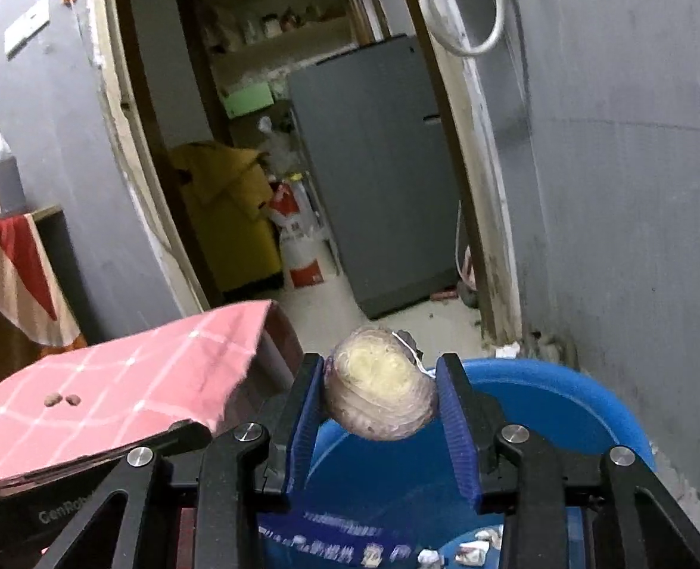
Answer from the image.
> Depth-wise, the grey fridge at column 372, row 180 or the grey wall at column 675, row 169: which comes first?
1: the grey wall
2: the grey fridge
1
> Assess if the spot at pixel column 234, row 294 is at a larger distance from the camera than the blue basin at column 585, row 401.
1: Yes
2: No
1
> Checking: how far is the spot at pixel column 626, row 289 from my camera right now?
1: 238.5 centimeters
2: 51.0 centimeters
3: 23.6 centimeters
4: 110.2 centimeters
2
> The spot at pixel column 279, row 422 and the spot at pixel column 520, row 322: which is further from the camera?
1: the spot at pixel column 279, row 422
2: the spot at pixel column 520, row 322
2
